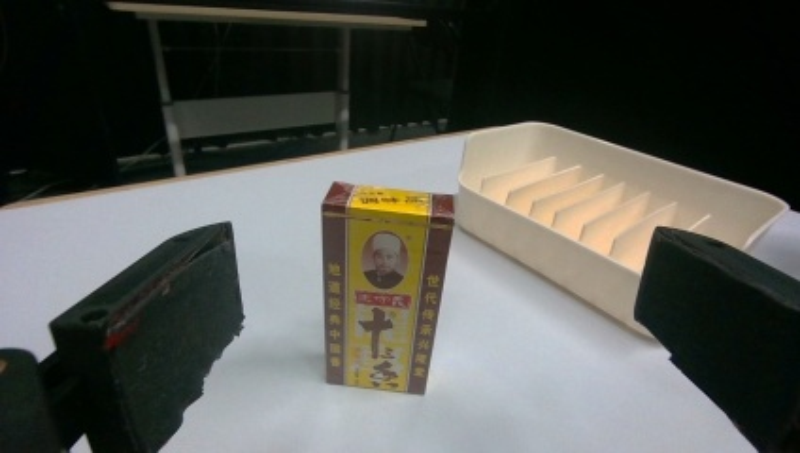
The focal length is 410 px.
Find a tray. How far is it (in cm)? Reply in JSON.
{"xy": [565, 199], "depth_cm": 38.3}
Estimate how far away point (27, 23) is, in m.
1.386
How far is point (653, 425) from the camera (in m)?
0.240
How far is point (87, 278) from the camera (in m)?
0.306
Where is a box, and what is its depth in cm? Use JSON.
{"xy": [387, 225], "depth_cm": 18.6}
